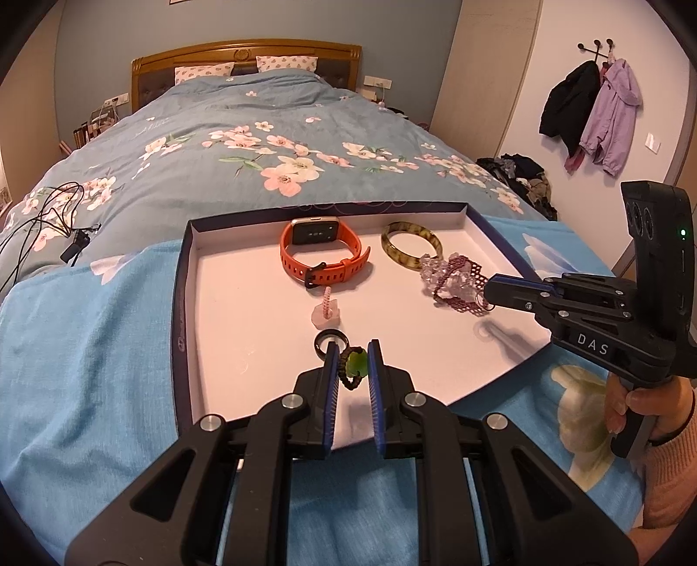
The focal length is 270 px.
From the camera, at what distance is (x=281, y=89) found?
125.0cm

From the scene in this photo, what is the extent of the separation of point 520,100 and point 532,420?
6.750 ft

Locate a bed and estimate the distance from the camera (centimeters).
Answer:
(262, 144), 52.7 centimeters

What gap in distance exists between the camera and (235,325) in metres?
0.166

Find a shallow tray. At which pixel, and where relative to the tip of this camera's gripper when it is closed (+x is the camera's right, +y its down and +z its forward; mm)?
(187, 270), offset (-118, -42, 38)

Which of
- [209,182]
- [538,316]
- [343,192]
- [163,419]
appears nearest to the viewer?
[163,419]

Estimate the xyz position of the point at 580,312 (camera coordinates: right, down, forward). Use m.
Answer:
(0.135, 0.019, 0.115)

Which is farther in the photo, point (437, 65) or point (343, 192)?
point (437, 65)

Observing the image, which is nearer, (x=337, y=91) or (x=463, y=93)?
(x=337, y=91)

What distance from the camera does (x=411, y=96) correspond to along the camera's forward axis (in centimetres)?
199.6

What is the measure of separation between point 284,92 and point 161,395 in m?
1.629

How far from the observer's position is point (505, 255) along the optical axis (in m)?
0.252

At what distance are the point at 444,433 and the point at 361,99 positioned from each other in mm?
1762

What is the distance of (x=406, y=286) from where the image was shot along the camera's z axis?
219 millimetres

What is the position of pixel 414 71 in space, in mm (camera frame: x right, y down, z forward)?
(554, -1860, 1802)

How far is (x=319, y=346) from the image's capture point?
16.7 centimetres

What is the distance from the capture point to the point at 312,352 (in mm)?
163

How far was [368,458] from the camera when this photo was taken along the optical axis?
12.3 cm

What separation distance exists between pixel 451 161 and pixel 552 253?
605 millimetres
